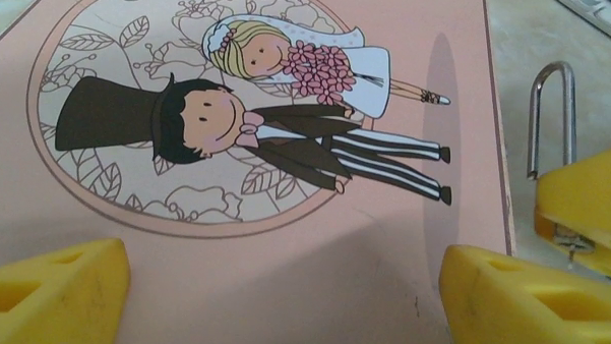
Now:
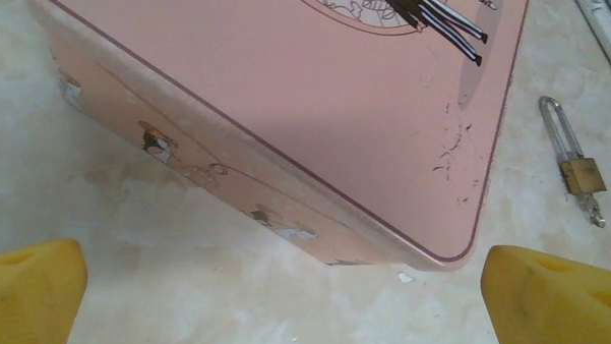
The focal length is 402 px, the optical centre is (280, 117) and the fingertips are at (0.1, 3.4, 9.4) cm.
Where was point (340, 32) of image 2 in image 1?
[208, 254]
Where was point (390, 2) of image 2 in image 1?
[286, 167]
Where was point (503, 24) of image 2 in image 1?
[467, 120]
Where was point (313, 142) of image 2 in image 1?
out of view
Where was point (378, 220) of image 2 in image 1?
out of view
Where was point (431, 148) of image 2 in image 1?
out of view
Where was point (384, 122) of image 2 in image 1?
out of view
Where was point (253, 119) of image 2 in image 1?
out of view
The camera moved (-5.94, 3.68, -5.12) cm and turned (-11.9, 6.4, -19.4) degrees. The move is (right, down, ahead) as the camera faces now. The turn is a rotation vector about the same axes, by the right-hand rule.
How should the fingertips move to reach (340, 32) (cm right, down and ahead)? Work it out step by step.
In image 1: (208, 254)
Lens distortion: small
Corrected for the turn = (208, 254) rotated by (11.9, -6.4, 19.4) degrees = (137, 132)
Parallax in x = 137 - 340 = -203 px
Pixels from centre = 137 - 280 = -143 px
Depth = (focal length * move right - pixels from centre * move ahead) / parallax = (402 * (-5.94) - (-143) * (-5.12)) / (-203) = (-2387.88 - 732.16) / (-203) = -3120.04 / (-203) = 15.4 cm
Right of the camera = (x - centre x) * depth / focal length = (340 - 280) * 15.4 / 402 = 2.3 cm
Down from the camera = (y - centre y) * depth / focal length = (32 - 117) * 15.4 / 402 = -3.3 cm
From the fingertips = (right, down, depth) - fingertips = (2.3, -3.3, 15.4) - (0.1, 3.4, 9.4) = (2.2, -6.7, 6.0) cm
Would the fingertips close on that exact spot? no
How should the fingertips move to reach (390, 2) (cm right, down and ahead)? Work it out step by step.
In image 1: (286, 167)
Lens distortion: small
Corrected for the turn = (286, 167) rotated by (11.9, -6.4, 19.4) degrees = (239, 76)
Parallax in x = 239 - 390 = -151 px
Pixels from centre = 239 - 280 = -41 px
Depth = (focal length * move right - pixels from centre * move ahead) / parallax = (402 * (-5.94) - (-41) * (-5.12)) / (-151) = (-2387.88 - 209.92) / (-151) = -2597.8 / (-151) = 17.2 cm
Right of the camera = (x - centre x) * depth / focal length = (390 - 280) * 17.2 / 402 = 4.7 cm
Down from the camera = (y - centre y) * depth / focal length = (2 - 117) * 17.2 / 402 = -4.9 cm
From the fingertips = (right, down, depth) - fingertips = (4.7, -4.9, 17.2) - (0.1, 3.4, 9.4) = (4.6, -8.3, 7.8) cm
Would the fingertips close on that exact spot? no
